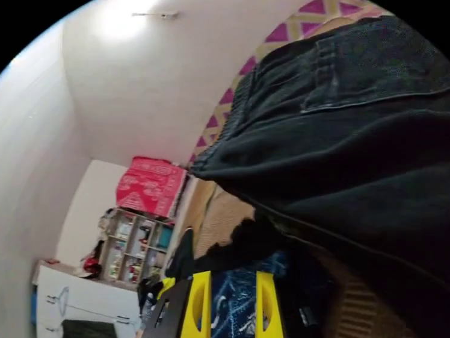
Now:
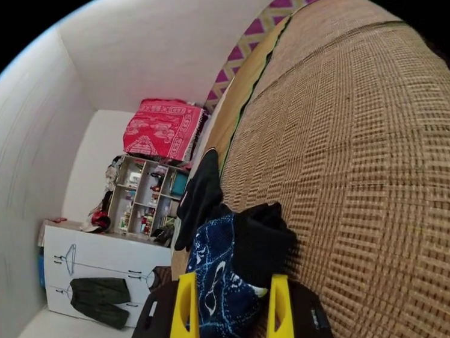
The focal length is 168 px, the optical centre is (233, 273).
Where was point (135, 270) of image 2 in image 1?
[123, 315]
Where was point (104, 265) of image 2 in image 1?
[95, 309]
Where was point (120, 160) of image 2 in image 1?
[112, 212]
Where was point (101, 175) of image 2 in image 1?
[94, 225]
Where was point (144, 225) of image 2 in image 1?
[132, 273]
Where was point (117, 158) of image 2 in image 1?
[109, 211]
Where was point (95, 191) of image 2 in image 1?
[88, 239]
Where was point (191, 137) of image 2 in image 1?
[175, 196]
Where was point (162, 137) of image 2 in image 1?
[150, 194]
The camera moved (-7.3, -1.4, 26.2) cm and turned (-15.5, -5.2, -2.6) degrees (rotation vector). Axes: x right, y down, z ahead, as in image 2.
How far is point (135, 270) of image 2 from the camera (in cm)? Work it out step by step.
Same point in image 1: (123, 315)
Lens distortion: too large to triangulate
Depth by eye ~ 230.7 cm
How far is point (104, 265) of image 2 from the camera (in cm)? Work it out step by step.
Same point in image 1: (95, 309)
Lens distortion: too large to triangulate
Depth by eye ~ 210.1 cm
